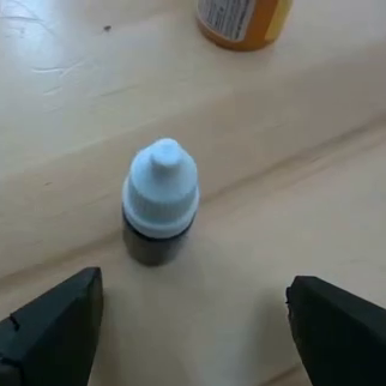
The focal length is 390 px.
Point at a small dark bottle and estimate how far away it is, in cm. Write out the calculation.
Pixel: (158, 216)
Edge pixels: (122, 202), (198, 202)
Size in the image = 198 − 122 = 76 px
Physical size ≈ 1.7 cm
Depth = focal length × physical size ÷ size in the image = 390 × 1.7 ÷ 76 = 8.7 cm
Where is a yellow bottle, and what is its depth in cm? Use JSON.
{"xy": [246, 19], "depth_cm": 13.3}
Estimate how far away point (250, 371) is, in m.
0.104
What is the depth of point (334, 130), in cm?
13.4
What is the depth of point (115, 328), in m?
0.106
